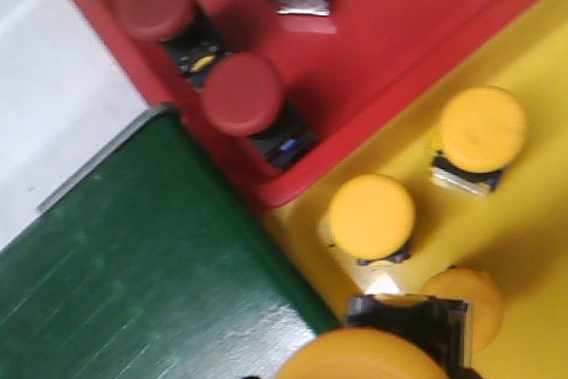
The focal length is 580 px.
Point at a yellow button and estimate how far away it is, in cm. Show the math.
Pixel: (482, 122)
Edge pixels: (439, 129), (524, 129)
Size in pixels = 524 - 439 = 85 px
True size ≈ 3.7 cm
Distance = focal length · true size / size in pixels = 580 · 3.7 / 85 = 25.2 cm
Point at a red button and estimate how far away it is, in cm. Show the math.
Pixel: (243, 95)
Edge pixels: (243, 52), (243, 135)
Size in pixels = 135 - 52 = 83 px
True size ≈ 3.7 cm
Distance = focal length · true size / size in pixels = 580 · 3.7 / 83 = 25.9 cm
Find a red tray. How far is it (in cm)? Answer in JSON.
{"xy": [353, 65], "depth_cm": 33.8}
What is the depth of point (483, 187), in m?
0.312
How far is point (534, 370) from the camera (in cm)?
31.8
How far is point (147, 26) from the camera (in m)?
0.277
